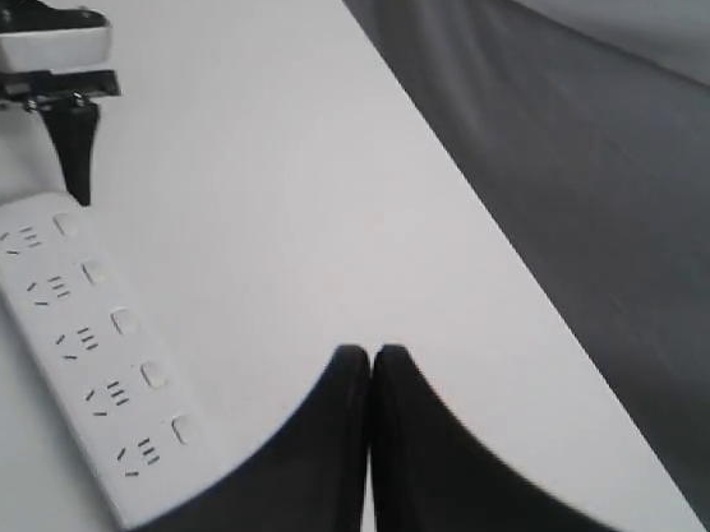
pixel [138, 473] vs pixel [359, 226] nearer ... pixel [138, 473]
pixel [234, 162] depth ... 57 cm
range to pixel [646, 320] ... 116 cm
Euclidean pixel [234, 162]–pixel [50, 398] ... 25 cm
real distance pixel [138, 473] to pixel [359, 226] ... 29 cm
range to pixel [517, 521] ... 6 cm
camera-to-pixel [229, 310] distance ... 50 cm
